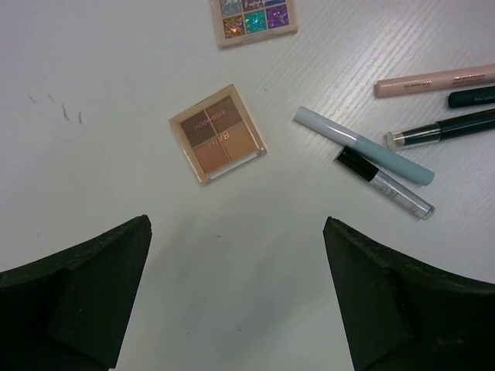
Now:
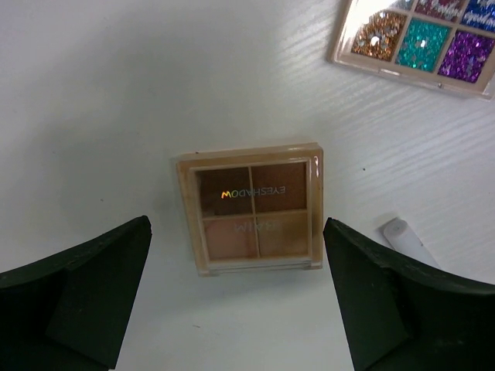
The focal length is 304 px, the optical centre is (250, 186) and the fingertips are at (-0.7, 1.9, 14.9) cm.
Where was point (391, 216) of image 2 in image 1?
[297, 108]
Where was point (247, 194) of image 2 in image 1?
[206, 122]
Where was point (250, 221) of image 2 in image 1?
[215, 138]
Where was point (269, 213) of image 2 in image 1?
[224, 131]
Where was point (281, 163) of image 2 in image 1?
[218, 101]
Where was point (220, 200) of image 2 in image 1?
[196, 132]
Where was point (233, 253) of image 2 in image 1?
[216, 164]
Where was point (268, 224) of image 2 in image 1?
[226, 136]
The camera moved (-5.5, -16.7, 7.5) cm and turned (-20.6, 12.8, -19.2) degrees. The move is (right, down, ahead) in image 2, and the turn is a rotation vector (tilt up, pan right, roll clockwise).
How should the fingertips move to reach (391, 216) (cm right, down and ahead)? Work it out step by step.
Same point in image 1: (297, 108)
Lens distortion: small
Corrected for the turn = (297, 108) rotated by (20.6, -12.8, 19.2) degrees = (278, -9)
Shift in y = -9 - 216 = -225 px
Pixels from centre = -9 - 186 = -195 px
Depth = (focal length · move down - pixels from centre · move ahead) / shift = (304 · (-16.7) - (-195) · 7.5) / (-225) = (-5076.8 - (-1462.5)) / (-225) = -3614.3 / (-225) = 16.1 cm
Right of the camera = (x - centre x) · depth / focal length = (391 - 250) · 16.1 / 304 = 7.5 cm
Down from the camera = (y - centre y) · depth / focal length = (216 - 186) · 16.1 / 304 = 1.6 cm
From the fingertips = (right, down, depth) - fingertips = (7.5, 1.6, 16.1) - (-0.7, 1.9, 14.9) = (8.2, -0.3, 1.2) cm
Between the fingers? no
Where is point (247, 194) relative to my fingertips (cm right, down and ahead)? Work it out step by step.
Same point in image 1: (206, 122)
Lens distortion: small
Corrected for the turn = (206, 122) rotated by (20.6, -12.8, 19.2) degrees = (170, -41)
Shift in y = -41 - 194 = -235 px
Pixels from centre = -41 - 186 = -227 px
Depth = (focal length · move down - pixels from centre · move ahead) / shift = (304 · (-16.7) - (-227) · 7.5) / (-235) = (-5076.8 - (-1702.5)) / (-235) = -3374.3 / (-235) = 14.4 cm
Right of the camera = (x - centre x) · depth / focal length = (247 - 250) · 14.4 / 304 = -0.1 cm
Down from the camera = (y - centre y) · depth / focal length = (194 - 186) · 14.4 / 304 = 0.4 cm
From the fingertips = (right, down, depth) - fingertips = (-0.1, 0.4, 14.4) - (-0.7, 1.9, 14.9) = (0.6, -1.5, -0.5) cm
Between the fingers? maybe
